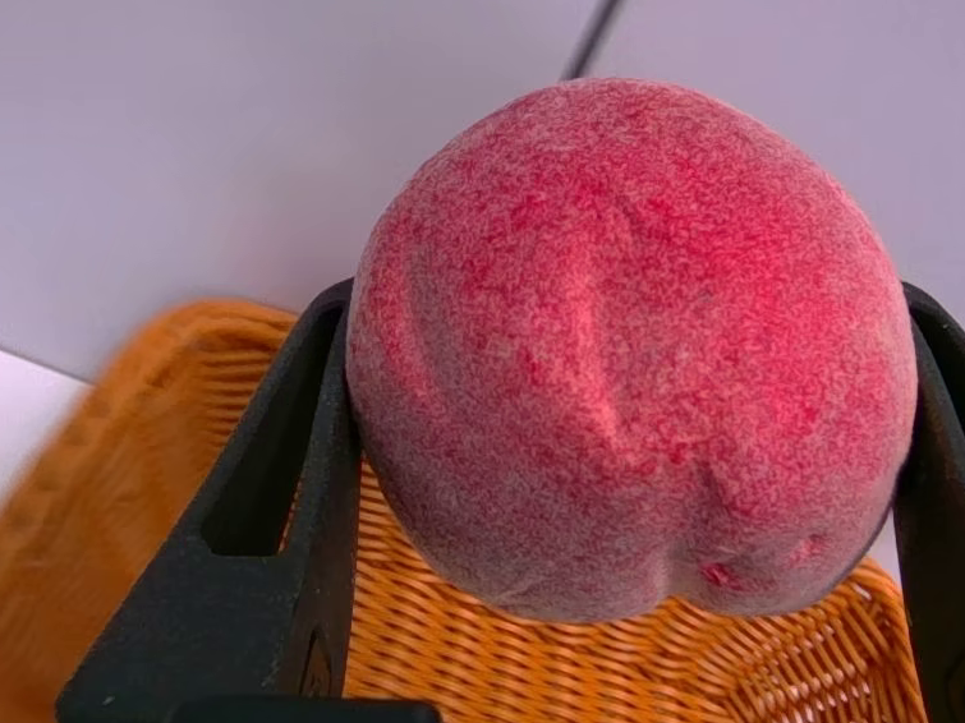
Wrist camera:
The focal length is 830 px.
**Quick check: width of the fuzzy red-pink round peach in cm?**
Maybe 6.3 centimeters.

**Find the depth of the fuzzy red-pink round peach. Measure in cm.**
8.2 centimeters from the camera.

